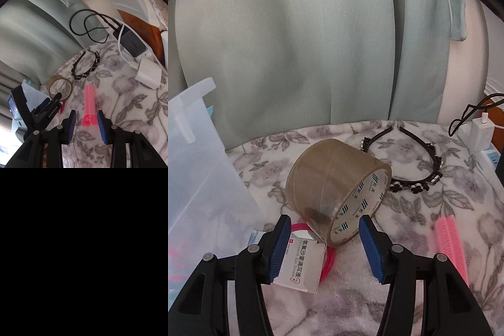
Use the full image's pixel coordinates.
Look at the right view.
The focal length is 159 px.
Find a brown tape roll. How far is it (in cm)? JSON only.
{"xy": [338, 189], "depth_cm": 9.6}
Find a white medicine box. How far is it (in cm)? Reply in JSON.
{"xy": [301, 266], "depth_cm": 10.8}
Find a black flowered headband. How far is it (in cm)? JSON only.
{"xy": [436, 163], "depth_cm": 18.6}
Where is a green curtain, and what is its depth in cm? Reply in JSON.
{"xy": [286, 65], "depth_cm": 19.4}
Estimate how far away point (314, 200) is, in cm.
10.3
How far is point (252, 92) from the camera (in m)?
0.217
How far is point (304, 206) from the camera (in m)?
0.110
